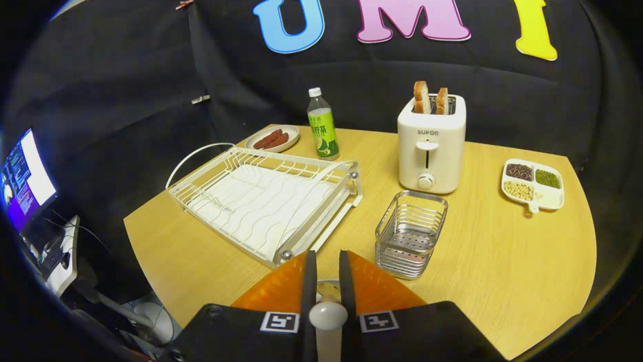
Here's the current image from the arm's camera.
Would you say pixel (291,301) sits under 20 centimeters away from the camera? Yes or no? yes
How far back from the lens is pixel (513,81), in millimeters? I'd say 402 millimeters.
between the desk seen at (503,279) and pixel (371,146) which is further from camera It's pixel (371,146).
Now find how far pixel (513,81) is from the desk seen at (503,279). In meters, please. Roughly 0.604 meters.
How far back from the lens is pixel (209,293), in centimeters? That's 30.3 centimeters.
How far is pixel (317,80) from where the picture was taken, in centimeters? The depth is 73.3 centimeters.
